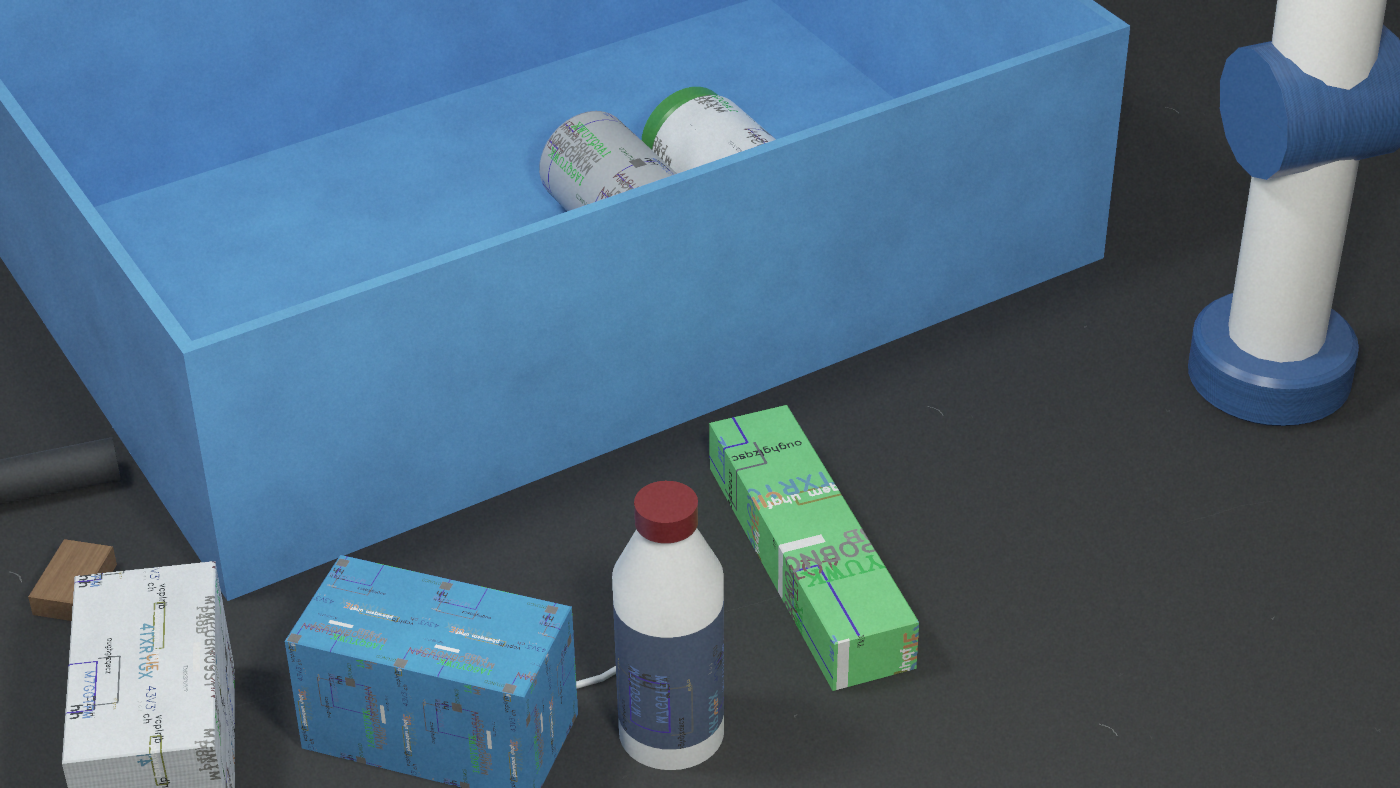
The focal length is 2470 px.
the camera and the box at [433, 676] less than 2.9 metres apart? Return JSON.
Answer: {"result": true}
Next, the distance between pixel [43, 199] and the block at [62, 573]. Measure in m. Return JSON.
Answer: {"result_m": 0.22}
depth from camera for the block at [62, 573]
Measure in m. Return JSON.
Answer: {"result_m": 1.33}
Range to pixel [380, 83] (m)? Return JSON.
Answer: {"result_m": 1.69}
